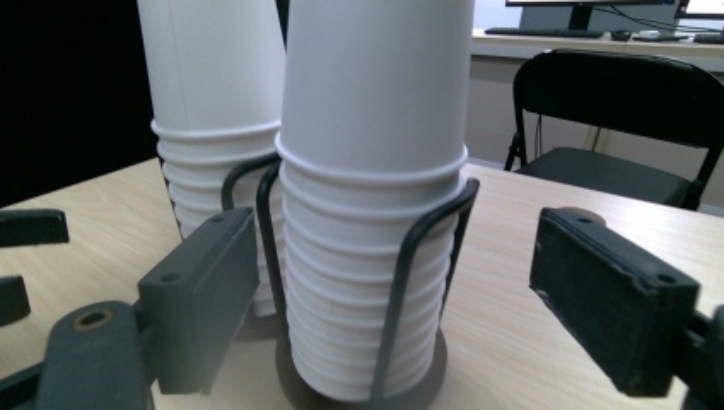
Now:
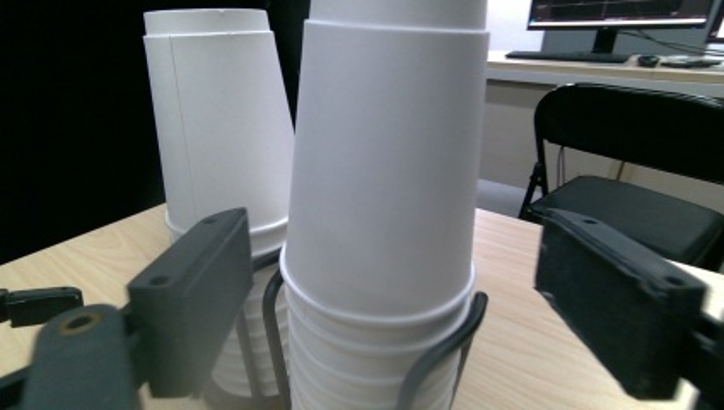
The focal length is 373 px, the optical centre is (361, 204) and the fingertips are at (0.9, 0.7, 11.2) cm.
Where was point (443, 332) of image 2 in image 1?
[437, 199]
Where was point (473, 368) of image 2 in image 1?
[460, 289]
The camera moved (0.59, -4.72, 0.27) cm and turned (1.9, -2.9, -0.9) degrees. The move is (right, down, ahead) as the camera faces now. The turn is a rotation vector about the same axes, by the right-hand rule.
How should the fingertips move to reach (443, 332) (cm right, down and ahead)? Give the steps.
Same point in image 1: (437, 199)
Lens distortion: small
With the camera's turn undone = (437, 199) rotated by (-1.9, 2.9, 0.9) degrees = (457, 213)
Parallax in y = 213 − 332 = -119 px
Pixels from centre = 213 − 204 = 9 px
Depth = (focal length × move down − pixels from centre × move ahead) ÷ parallax = (373 × (-4.72) − 9 × 0.27) ÷ (-119) = (-1760.56 − 2.43) ÷ (-119) = -1762.99 ÷ (-119) = 14.8 cm
Right of the camera = (x − centre x) × depth ÷ focal length = (443 − 361) × 14.8 ÷ 373 = 3.3 cm
Down from the camera = (y − centre y) × depth ÷ focal length = (332 − 204) × 14.8 ÷ 373 = 5.1 cm
From the fingertips = (right, down, depth) − fingertips = (3.3, 5.1, 14.8) − (0.9, 0.7, 11.2) = (2.4, 4.4, 3.6) cm
Would closing now pinch that exact spot? no
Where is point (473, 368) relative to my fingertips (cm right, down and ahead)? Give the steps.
Same point in image 1: (460, 289)
Lens distortion: small
With the camera's turn undone = (460, 289) rotated by (-1.9, 2.9, 0.9) degrees = (480, 305)
Parallax in y = 305 − 368 = -63 px
Pixels from centre = 305 − 204 = 101 px
Depth = (focal length × move down − pixels from centre × move ahead) ÷ parallax = (373 × (-4.72) − 101 × 0.27) ÷ (-63) = (-1760.56 − 27.27) ÷ (-63) = -1787.83 ÷ (-63) = 28.4 cm
Right of the camera = (x − centre x) × depth ÷ focal length = (473 − 361) × 28.4 ÷ 373 = 8.5 cm
Down from the camera = (y − centre y) × depth ÷ focal length = (368 − 204) × 28.4 ÷ 373 = 12.5 cm
From the fingertips = (right, down, depth) − fingertips = (8.5, 12.5, 28.4) − (0.9, 0.7, 11.2) = (7.6, 11.8, 17.2) cm
Would closing now pinch that exact spot? no
